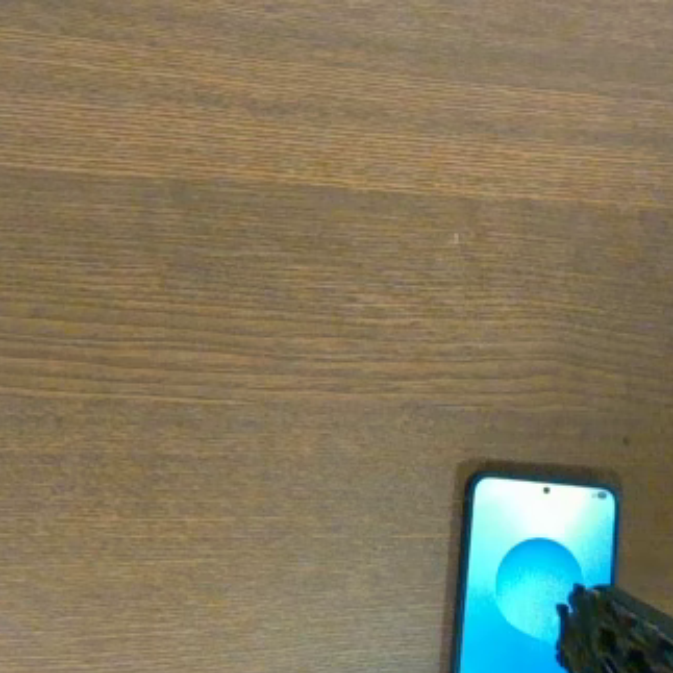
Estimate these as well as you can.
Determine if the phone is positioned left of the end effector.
no

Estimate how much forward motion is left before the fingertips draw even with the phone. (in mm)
192 millimeters

